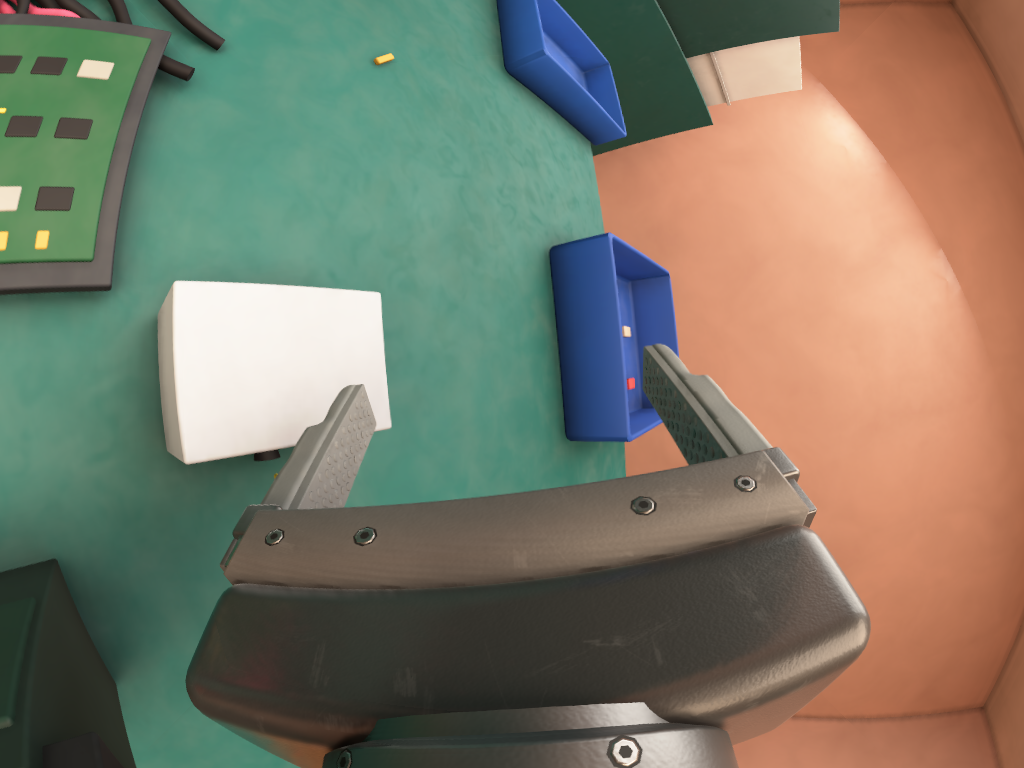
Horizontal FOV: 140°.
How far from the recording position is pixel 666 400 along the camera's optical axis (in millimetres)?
138

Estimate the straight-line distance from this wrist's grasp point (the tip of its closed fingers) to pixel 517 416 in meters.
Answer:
0.294

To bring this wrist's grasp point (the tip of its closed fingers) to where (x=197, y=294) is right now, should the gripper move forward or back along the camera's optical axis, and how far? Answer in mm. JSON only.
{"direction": "back", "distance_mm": 19}

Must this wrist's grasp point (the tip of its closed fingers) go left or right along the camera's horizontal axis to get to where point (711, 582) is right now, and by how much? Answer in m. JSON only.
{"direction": "right", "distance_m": 0.032}

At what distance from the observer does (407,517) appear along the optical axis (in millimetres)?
74

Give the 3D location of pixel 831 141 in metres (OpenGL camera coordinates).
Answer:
(1.359, 1.031, -1.199)

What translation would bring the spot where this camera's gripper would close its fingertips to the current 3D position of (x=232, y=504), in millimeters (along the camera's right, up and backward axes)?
(-168, -73, -45)

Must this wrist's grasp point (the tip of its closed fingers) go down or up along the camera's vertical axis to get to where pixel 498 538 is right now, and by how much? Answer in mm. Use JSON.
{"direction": "down", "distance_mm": 25}

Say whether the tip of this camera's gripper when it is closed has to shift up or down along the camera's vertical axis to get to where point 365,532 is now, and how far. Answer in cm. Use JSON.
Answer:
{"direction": "down", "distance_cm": 2.6}

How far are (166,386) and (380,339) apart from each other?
0.403 ft

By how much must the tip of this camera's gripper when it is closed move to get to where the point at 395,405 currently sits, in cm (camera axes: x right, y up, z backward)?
(-8.9, -1.6, -15.9)

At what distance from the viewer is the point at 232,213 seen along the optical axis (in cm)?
21.3

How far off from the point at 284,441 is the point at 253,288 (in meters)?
0.074

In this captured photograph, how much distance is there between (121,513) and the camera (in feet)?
0.493

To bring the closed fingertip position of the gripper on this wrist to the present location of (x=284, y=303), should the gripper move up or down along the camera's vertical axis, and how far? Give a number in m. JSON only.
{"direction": "up", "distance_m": 0.040}

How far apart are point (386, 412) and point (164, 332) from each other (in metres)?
0.132

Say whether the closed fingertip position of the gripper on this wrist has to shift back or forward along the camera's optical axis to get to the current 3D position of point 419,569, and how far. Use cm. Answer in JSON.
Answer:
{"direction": "back", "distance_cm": 10.1}

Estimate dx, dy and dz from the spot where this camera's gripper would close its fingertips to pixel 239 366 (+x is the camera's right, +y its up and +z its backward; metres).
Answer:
(-0.121, 0.009, 0.002)

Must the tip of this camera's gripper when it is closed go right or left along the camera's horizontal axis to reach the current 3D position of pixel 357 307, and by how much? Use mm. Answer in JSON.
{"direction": "left", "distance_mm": 83}

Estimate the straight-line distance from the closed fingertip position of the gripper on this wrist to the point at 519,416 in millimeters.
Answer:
297
